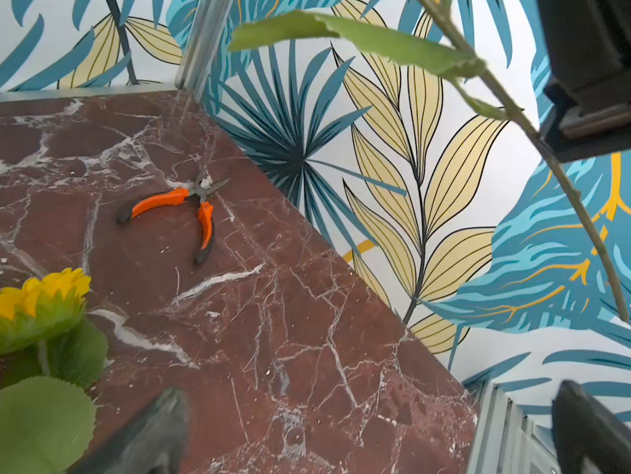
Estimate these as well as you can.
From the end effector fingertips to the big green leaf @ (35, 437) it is 30.5 centimeters.
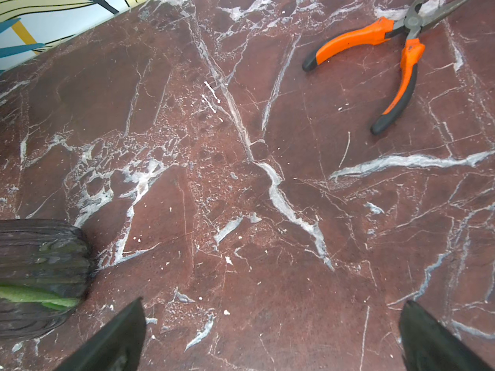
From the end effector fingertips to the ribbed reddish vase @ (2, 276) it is 24.5 centimeters.
